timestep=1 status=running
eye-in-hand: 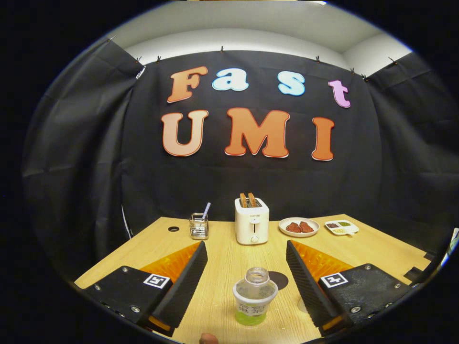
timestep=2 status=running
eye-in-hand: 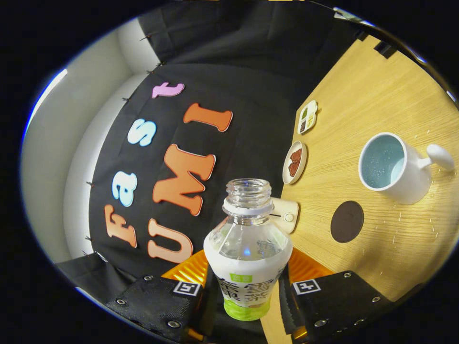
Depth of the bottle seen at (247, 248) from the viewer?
In this image, the depth of the bottle seen at (247, 248) is roughly 8.2 centimeters.

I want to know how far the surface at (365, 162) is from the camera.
The distance from the camera to the surface at (365, 162) is 13.2 centimeters.

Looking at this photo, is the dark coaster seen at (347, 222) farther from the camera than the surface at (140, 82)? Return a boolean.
False

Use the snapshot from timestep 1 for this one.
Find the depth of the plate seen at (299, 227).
The scene depth at the plate seen at (299, 227) is 60.4 centimeters.

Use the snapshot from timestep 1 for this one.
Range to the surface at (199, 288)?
The estimated depth of the surface at (199, 288) from the camera is 28.1 centimeters.

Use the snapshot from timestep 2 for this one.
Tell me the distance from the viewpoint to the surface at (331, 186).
The range from the camera to the surface at (331, 186) is 33.6 centimeters.

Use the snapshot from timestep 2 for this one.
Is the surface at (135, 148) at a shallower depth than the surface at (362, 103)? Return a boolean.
False

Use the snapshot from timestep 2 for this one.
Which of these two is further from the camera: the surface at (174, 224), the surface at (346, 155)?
Of the two, the surface at (174, 224) and the surface at (346, 155), the farther is the surface at (174, 224).

